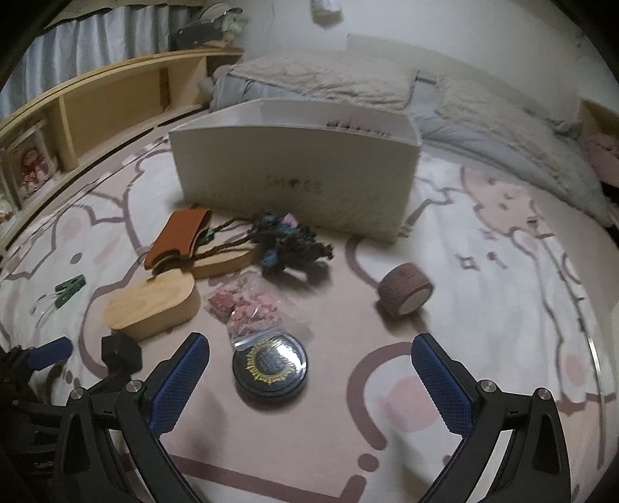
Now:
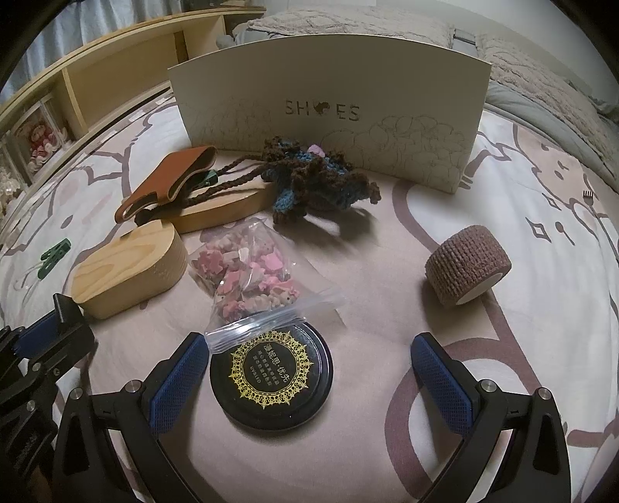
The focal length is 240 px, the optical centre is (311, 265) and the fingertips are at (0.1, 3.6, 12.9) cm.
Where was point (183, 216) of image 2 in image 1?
[195, 266]
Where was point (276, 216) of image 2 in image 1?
[264, 268]
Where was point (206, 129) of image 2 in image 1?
[199, 189]
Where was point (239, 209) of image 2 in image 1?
[237, 263]
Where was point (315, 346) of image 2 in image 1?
[296, 348]
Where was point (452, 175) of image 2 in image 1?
[391, 230]
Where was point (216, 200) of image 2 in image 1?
[219, 256]
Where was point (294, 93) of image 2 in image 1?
[273, 171]
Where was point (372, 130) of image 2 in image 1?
[330, 200]
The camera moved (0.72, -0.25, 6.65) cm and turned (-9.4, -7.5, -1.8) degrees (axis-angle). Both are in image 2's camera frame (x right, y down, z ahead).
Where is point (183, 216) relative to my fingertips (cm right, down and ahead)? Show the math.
In image 1: (195, 266)
Lens distortion: too large to triangulate
Depth by eye: about 13.6 cm
Right of the camera: about -8.3 cm
Down from the camera: about -3.2 cm
From the fingertips = (right, down, depth) - fingertips = (-8.3, -3.2, 13.6) - (0.1, 3.6, 12.9) = (-8.4, -6.8, 0.7) cm
Between the fingers? no
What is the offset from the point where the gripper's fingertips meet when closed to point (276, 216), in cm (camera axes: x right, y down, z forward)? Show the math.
In image 1: (264, 268)
Lens distortion: small
Corrected for the turn = (264, 268) rotated by (9.4, 7.5, 1.8) degrees = (296, 228)
Disparity in x = 296 - 276 = 20 px
Pixels from centre = 296 - 311 = -15 px
Depth = (focal length * move right - pixels from centre * move ahead) / disparity = (240 * 0.72 - (-15) * 6.65) / 20 = (172.8 - (-99.75)) / 20 = 272.55 / 20 = 13.6 cm
Right of the camera = (x - centre x) * depth / focal length = (276 - 311) * 13.6 / 240 = -2.0 cm
Down from the camera = (y - centre y) * depth / focal length = (216 - 265) * 13.6 / 240 = -2.8 cm
From the fingertips = (right, down, depth) - fingertips = (-2.0, -2.8, 13.6) - (0.1, 3.6, 12.9) = (-2.1, -6.4, 0.7) cm
Between the fingers? no
